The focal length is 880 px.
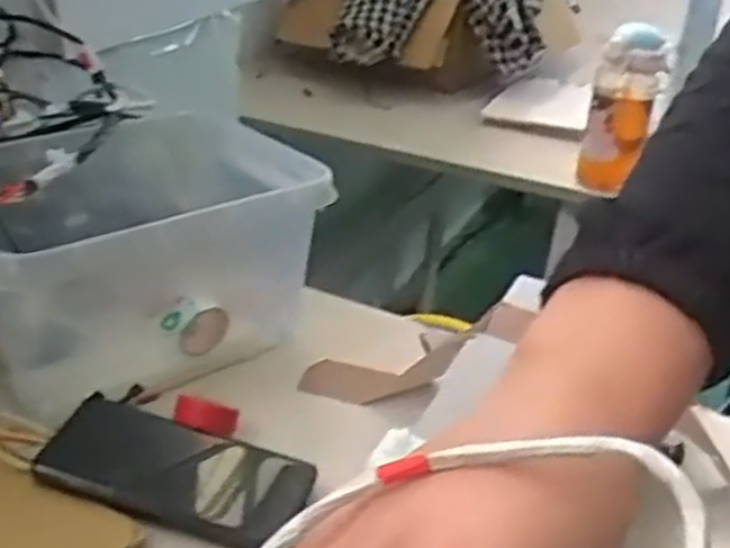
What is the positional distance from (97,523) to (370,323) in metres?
0.29

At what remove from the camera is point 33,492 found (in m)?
0.53

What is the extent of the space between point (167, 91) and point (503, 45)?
57.8 cm

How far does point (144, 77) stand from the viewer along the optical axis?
1.17 m

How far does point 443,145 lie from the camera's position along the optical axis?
126.6cm

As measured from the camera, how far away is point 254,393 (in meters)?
0.66

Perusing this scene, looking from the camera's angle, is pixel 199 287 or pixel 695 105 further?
pixel 199 287

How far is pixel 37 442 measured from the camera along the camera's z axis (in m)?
0.57

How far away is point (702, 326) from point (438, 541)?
0.363 feet

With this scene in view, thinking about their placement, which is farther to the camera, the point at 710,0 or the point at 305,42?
the point at 305,42

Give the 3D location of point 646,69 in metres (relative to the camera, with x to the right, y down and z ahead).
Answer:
(0.347, -0.253, 1.105)

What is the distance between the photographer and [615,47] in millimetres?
1090

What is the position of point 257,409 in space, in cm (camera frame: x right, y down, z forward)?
(-8.0, 9.9, 64.2)

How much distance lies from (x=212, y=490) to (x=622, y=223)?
0.34m

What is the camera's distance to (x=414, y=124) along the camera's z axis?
1359mm

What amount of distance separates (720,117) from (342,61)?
1172 millimetres

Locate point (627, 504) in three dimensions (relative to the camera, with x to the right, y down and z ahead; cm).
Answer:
(8.0, 7.1, 27.2)

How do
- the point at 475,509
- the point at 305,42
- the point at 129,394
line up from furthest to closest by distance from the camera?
the point at 305,42 → the point at 129,394 → the point at 475,509

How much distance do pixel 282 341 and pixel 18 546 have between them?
0.875 ft

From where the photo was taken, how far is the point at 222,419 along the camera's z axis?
58.5cm

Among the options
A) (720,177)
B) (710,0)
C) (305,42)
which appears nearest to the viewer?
(720,177)

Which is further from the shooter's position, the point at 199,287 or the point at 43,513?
the point at 199,287

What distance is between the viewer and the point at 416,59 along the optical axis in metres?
1.50
